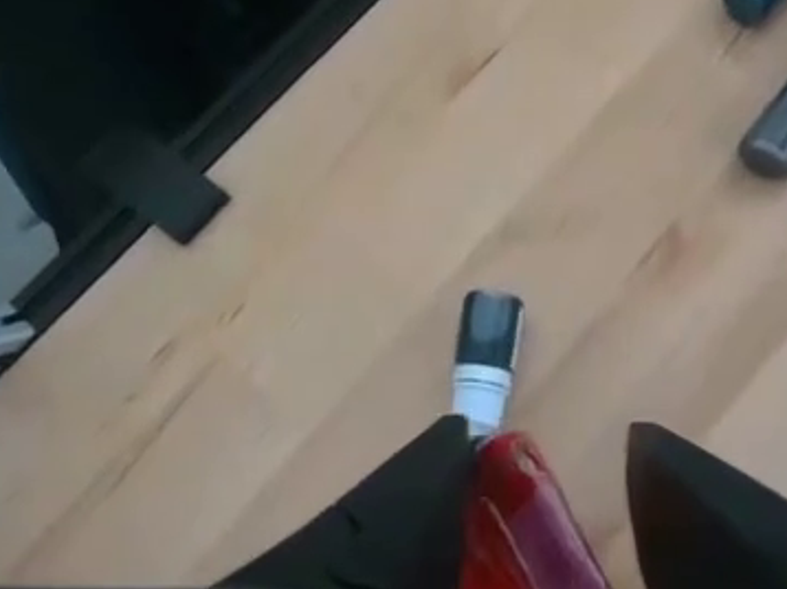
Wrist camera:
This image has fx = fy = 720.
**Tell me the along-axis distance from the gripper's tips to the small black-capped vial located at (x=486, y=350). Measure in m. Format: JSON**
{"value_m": 0.099}

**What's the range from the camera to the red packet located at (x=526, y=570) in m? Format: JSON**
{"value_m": 0.091}

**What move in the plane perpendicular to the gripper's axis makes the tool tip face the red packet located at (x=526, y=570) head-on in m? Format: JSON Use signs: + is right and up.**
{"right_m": -0.006, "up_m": -0.006}

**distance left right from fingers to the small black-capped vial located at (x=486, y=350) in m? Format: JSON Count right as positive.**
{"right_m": -0.013}

